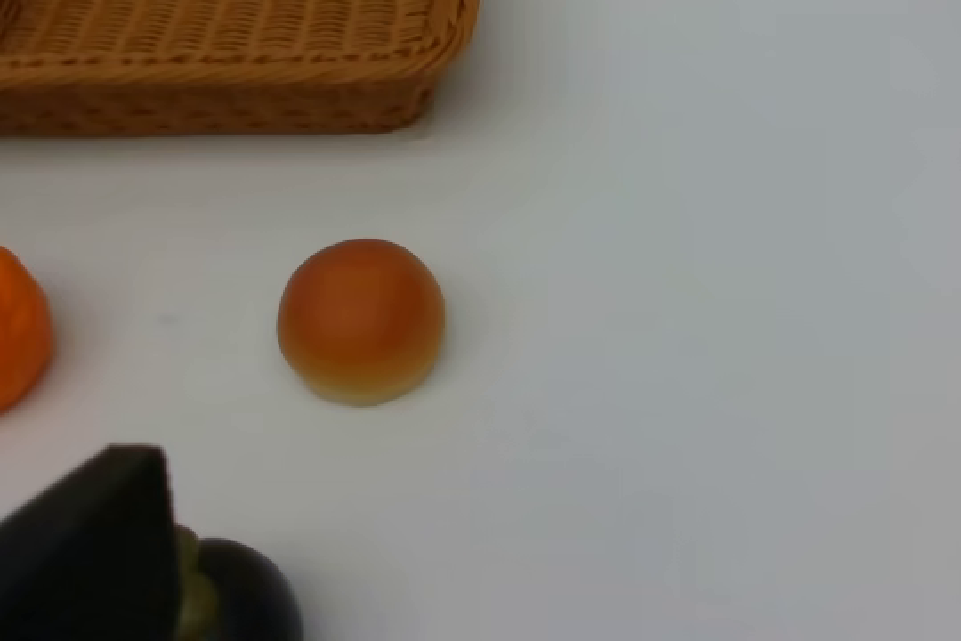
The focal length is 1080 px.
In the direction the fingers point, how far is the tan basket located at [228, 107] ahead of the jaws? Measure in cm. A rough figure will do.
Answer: Around 41 centimetres to go.
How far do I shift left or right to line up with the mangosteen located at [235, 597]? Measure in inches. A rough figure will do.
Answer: Something like 4 inches left.
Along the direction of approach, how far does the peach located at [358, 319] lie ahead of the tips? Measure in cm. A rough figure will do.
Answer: 27 centimetres.
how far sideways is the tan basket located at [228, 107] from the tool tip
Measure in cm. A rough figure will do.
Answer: That's 15 centimetres left.
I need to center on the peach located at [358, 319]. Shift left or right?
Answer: Left, as far as I can tell.
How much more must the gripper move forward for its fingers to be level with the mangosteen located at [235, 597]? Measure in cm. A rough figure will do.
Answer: About 17 centimetres, forward only.
